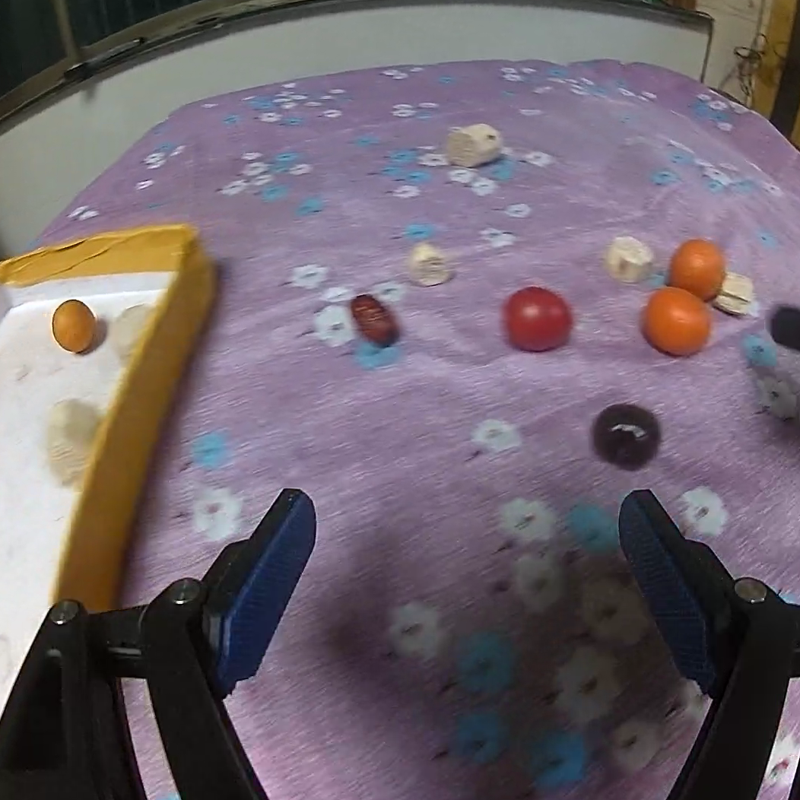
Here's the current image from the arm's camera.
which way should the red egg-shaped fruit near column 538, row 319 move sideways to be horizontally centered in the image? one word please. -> left
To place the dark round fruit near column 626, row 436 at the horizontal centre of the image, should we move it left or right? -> left
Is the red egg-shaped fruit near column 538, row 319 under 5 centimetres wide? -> yes
